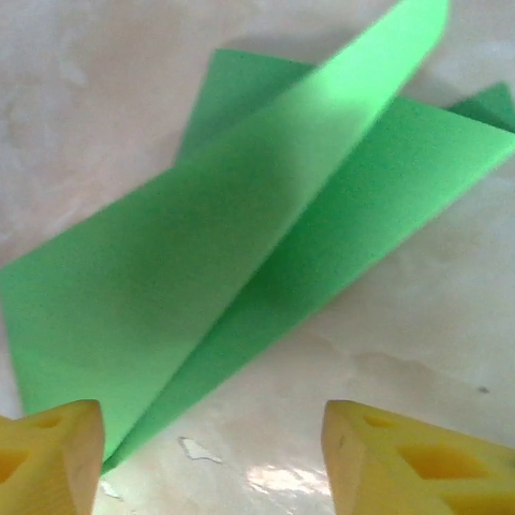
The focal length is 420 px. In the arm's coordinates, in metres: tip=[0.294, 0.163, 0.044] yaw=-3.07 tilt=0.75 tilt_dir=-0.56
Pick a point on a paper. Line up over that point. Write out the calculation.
Paper: pixel (277, 236)
Where the gripper would land: (285, 381)
Error right in the picture ≈ 0.000 m
Error up in the picture ≈ 0.042 m
Picture right, in the arm's axes = (cos(yaw), sin(yaw)) = (cos(-3.07), sin(-3.07)) = (-0.997, -0.072)
Picture up, in the arm's axes = (-sin(yaw), cos(yaw)) = (0.072, -0.997)
Move = error right × picture right + error up × picture up = 0.000 × (-0.997, -0.072) + 0.042 × (0.072, -0.997) = (0.003, -0.042) m
Target = tip + move = (0.294, 0.163) + (0.003, -0.042) = (0.297, 0.121) m
Distance to move = √(0.003² + (-0.042)²) = 0.042 m
Lined up before the move (within 0.02 m)? 0.042 ≥ 0.02, so no
